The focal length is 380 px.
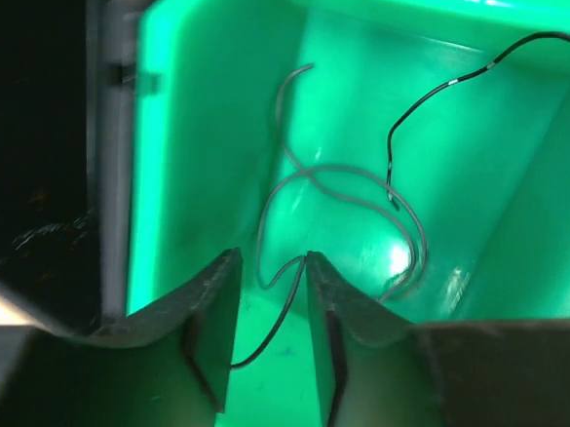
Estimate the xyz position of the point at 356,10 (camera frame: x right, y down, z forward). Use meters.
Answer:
(0.025, -0.072, 0.135)

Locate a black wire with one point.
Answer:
(432, 93)

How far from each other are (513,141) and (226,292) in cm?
11.7

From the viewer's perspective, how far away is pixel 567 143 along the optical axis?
12.4 centimetres

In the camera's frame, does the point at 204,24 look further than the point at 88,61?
No

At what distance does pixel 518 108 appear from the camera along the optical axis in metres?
0.136

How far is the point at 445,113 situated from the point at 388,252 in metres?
0.064

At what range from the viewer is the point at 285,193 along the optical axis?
18.6cm

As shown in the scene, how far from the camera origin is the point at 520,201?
0.140 m

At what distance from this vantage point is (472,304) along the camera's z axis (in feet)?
0.514

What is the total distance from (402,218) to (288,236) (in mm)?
57

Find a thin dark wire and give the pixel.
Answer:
(279,319)

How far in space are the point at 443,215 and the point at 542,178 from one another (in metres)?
0.038

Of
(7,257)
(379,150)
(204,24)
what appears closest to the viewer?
(204,24)

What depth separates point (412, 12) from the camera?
0.117 m

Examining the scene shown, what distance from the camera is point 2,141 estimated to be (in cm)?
17.6

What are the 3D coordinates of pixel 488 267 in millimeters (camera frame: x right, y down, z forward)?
(81, 21, 150)

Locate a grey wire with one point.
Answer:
[335,167]

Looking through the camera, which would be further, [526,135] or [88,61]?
[88,61]

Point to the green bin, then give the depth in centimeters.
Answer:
(197,122), 11.8 centimeters

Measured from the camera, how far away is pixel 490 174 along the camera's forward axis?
0.479ft
